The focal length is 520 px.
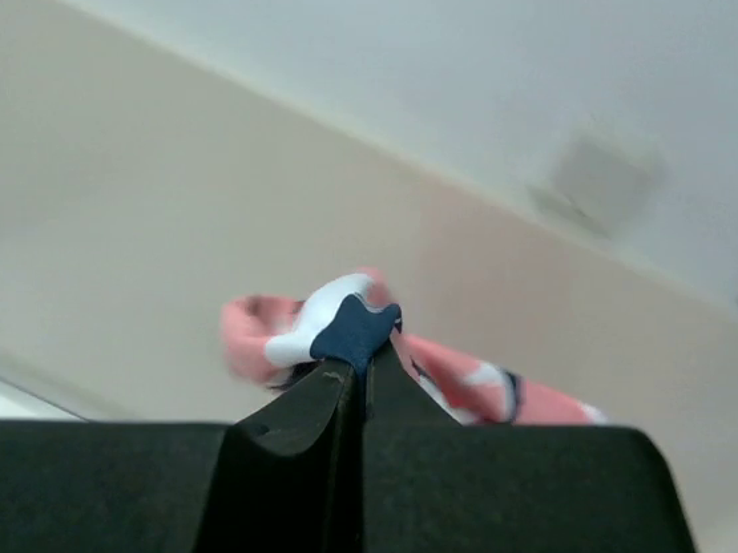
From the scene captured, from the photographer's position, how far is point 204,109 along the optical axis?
48.5cm

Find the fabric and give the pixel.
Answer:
(351, 327)

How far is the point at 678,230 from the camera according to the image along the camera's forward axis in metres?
0.489

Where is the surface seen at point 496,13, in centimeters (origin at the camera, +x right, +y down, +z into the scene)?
(11.1, -23.1, 44.2)

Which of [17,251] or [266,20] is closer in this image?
[266,20]

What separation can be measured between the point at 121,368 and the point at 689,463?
0.685 m

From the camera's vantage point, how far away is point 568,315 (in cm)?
47.7

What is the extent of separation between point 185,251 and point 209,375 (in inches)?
6.81

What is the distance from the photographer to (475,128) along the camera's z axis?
1.602 feet

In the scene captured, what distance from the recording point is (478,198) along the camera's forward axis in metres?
0.458

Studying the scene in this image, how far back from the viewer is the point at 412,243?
0.489m

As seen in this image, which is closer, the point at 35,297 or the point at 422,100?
the point at 422,100

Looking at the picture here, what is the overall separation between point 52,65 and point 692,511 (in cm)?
79.9

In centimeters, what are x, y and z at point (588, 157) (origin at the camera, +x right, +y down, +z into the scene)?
(20.7, -11.2, 47.6)

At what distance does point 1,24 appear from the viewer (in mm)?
502

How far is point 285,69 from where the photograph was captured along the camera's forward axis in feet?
1.651

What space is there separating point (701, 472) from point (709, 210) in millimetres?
265
